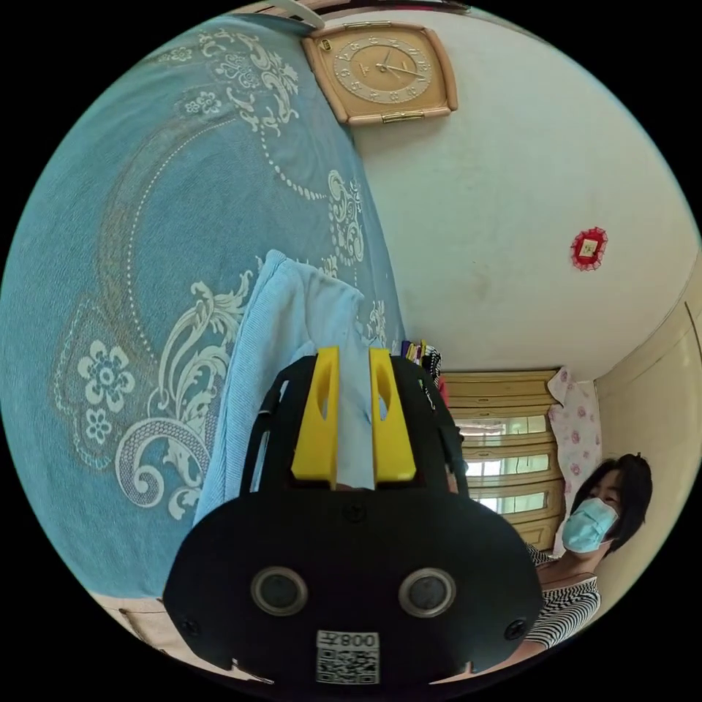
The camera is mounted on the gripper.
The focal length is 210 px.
which farther pixel <434, 233> vs pixel <191, 220>:
pixel <434, 233>
nearer to lens (pixel <223, 218> / pixel <513, 349>):
pixel <223, 218>
pixel <423, 322> depth value (cm):
154.7
spatial distance pixel <191, 220> to pixel <423, 322> (cm):
158.7
depth to pixel <187, 238> (cm):
13.8
pixel <441, 239> depth estimate (cm):
89.1
